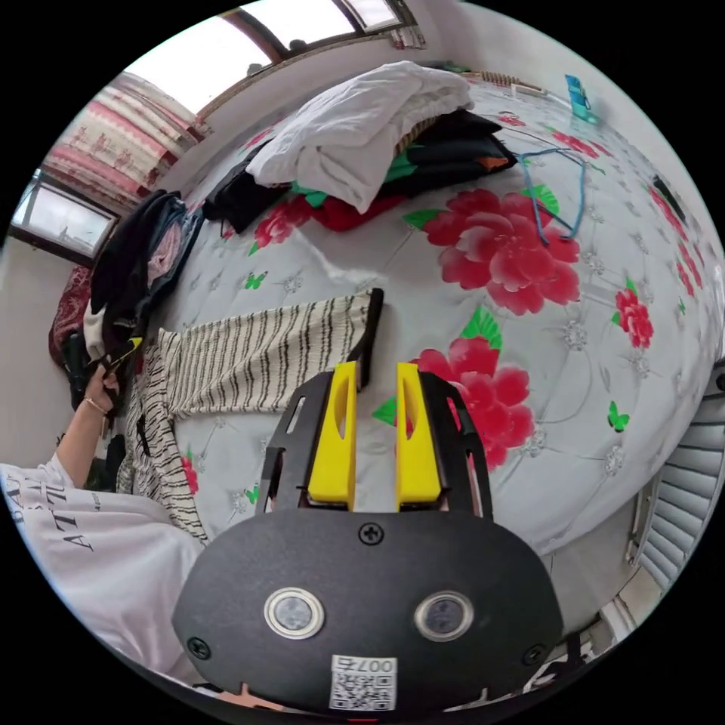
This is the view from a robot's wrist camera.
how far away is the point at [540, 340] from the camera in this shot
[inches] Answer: Roughly 6 in.
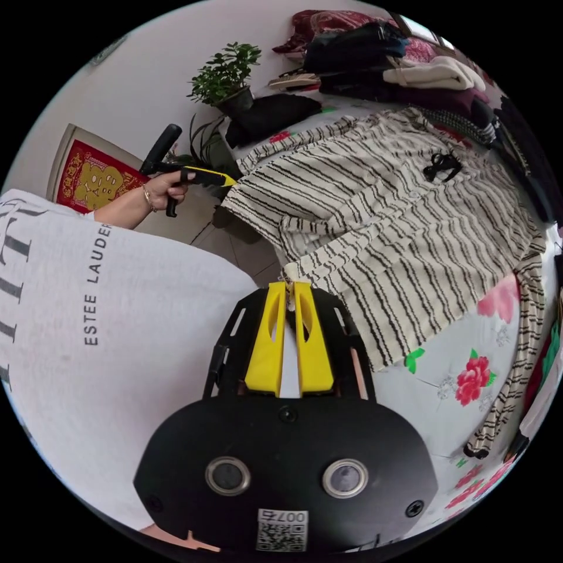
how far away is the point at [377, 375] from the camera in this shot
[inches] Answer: Roughly 7 in.
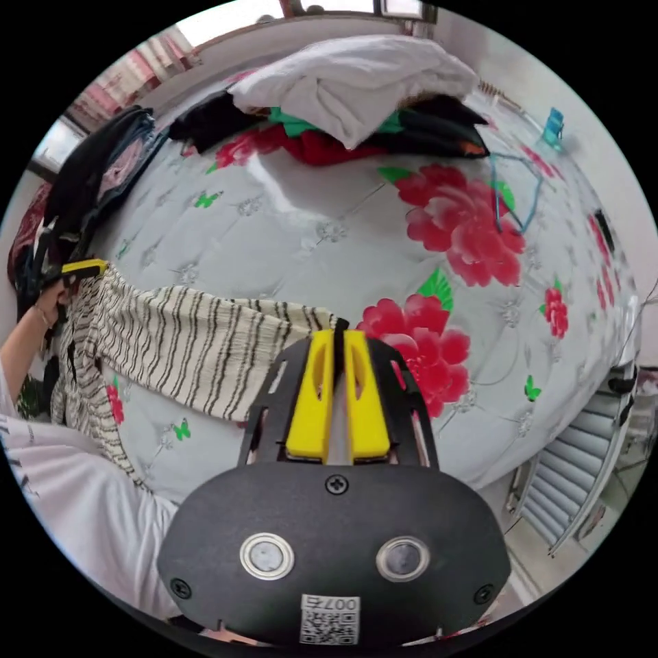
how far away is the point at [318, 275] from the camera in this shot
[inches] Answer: Roughly 7 in.
